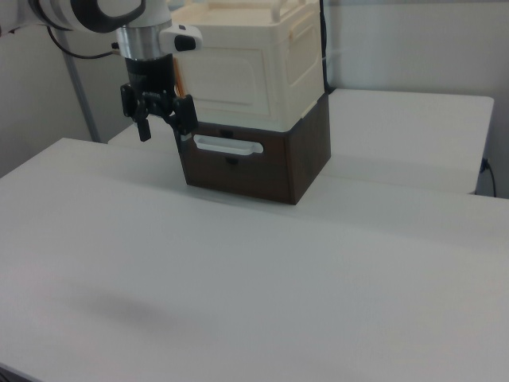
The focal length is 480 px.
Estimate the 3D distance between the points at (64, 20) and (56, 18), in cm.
1.7
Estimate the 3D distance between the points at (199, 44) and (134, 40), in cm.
9.8
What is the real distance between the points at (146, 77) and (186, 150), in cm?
14.1
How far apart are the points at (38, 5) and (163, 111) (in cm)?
23.5
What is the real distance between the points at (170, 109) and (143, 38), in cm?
13.0
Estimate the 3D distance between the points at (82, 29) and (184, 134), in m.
0.235
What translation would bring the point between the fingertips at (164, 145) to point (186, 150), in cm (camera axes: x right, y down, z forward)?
4.4, 1.1, -3.1
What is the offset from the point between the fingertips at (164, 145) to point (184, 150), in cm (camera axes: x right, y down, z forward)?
4.2, 1.2, -3.6
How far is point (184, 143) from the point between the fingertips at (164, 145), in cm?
6.0
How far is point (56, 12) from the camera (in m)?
0.645
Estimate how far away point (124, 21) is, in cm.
66.5
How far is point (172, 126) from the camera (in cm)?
81.0
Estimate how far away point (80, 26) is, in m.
0.644
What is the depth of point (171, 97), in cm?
79.4
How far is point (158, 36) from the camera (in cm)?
72.8
